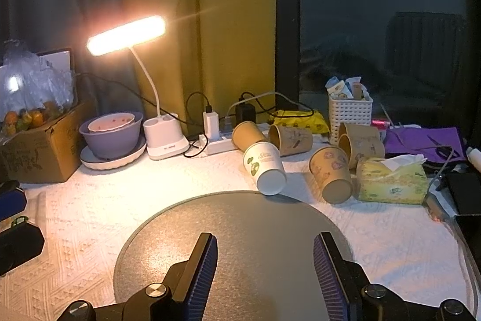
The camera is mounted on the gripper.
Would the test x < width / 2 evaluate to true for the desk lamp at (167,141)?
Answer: yes
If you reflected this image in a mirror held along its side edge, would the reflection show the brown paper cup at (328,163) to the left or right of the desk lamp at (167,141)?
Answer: left
